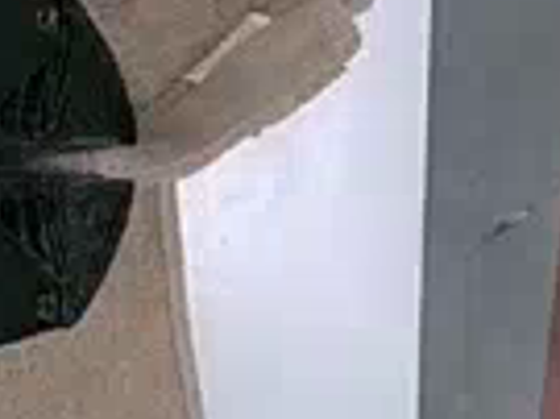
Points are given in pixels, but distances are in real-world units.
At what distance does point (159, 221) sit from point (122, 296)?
0.099 feet

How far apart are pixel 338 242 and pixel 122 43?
16.0 cm

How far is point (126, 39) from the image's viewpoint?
30.8cm

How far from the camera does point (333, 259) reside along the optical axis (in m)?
0.428

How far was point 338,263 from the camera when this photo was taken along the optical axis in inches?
17.02

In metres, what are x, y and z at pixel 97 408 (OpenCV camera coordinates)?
(-0.066, 0.074, 0.358)

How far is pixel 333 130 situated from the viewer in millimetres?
396

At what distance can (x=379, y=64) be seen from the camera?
399mm

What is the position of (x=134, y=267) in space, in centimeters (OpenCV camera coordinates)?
(-5.1, 2.1, 34.5)

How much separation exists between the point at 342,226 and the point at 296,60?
0.368ft

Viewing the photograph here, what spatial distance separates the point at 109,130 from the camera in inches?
11.30

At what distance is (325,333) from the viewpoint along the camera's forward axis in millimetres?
447

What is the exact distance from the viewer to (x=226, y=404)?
0.417 metres

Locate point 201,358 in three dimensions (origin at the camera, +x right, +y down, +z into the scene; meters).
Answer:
(-0.031, 0.063, 0.395)

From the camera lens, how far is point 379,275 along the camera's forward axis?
1.501 ft

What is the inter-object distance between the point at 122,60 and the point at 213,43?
3.7cm
